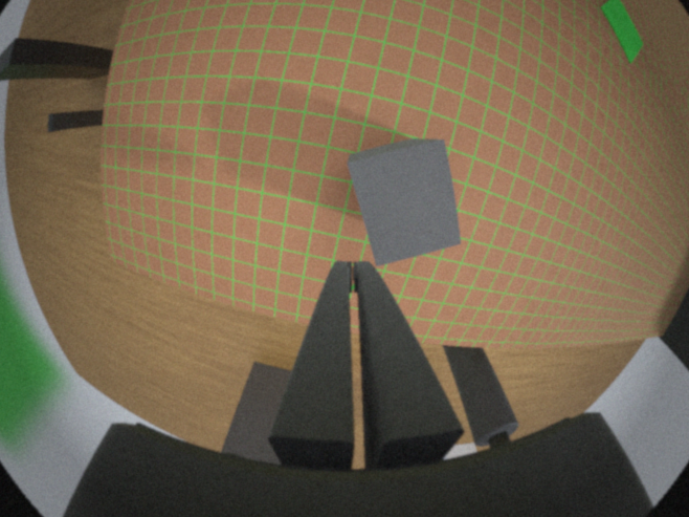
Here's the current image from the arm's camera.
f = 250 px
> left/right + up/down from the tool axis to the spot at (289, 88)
Left: 4.1 cm; up: 9.5 cm.
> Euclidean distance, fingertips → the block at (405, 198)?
Approximately 4.0 cm.
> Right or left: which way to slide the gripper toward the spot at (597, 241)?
Right.
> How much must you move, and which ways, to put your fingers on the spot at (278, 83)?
Left: 4.9 cm; up: 10.0 cm; forward: 7.3 cm.
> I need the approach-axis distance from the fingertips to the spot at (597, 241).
Approximately 6.7 cm.
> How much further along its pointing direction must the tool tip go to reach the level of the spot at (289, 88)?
Approximately 7.2 cm.
